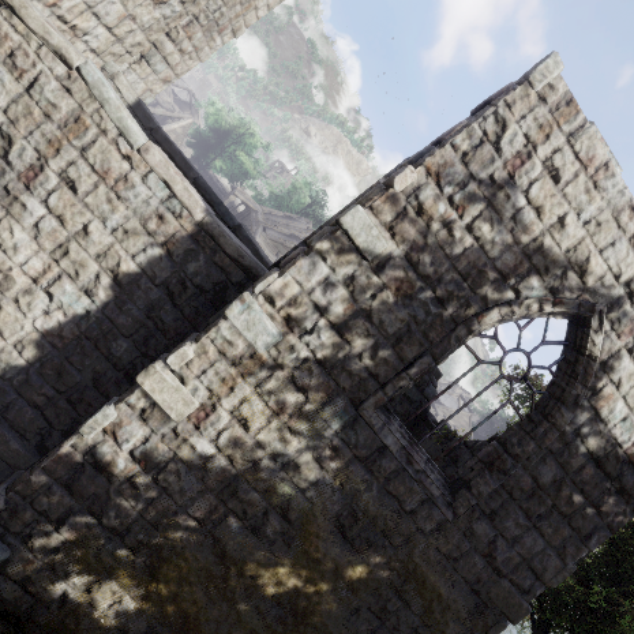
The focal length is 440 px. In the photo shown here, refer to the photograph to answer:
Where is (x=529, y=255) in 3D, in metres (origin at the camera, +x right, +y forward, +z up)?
(2.74, 5.37, 0.79)

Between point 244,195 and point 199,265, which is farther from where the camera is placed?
point 244,195

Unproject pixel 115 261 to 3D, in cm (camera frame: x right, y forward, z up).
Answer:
(-282, 641, 80)

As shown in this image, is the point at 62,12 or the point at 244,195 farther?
the point at 244,195

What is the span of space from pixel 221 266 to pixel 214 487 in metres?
2.99

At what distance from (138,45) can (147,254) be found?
212 inches

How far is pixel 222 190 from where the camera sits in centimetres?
5777

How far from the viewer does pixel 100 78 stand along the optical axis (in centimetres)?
599

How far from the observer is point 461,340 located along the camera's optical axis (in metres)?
5.48

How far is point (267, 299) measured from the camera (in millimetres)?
5310

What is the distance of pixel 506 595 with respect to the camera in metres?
6.13

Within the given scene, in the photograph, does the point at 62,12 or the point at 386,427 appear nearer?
the point at 386,427

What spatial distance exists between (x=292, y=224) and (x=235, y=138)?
1538 cm

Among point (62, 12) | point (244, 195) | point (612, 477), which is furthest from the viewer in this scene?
point (244, 195)

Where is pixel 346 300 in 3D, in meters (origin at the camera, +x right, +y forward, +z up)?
(0.38, 5.36, 0.21)

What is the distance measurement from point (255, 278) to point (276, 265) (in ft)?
2.43

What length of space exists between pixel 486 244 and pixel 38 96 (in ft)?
20.2

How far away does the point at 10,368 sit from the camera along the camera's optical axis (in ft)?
21.6

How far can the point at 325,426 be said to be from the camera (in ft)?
18.4

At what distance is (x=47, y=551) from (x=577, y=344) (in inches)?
286

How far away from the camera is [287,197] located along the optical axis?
50.6 metres

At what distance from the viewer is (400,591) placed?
6.07 meters

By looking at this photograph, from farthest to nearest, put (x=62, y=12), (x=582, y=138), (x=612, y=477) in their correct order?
(x=62, y=12)
(x=612, y=477)
(x=582, y=138)
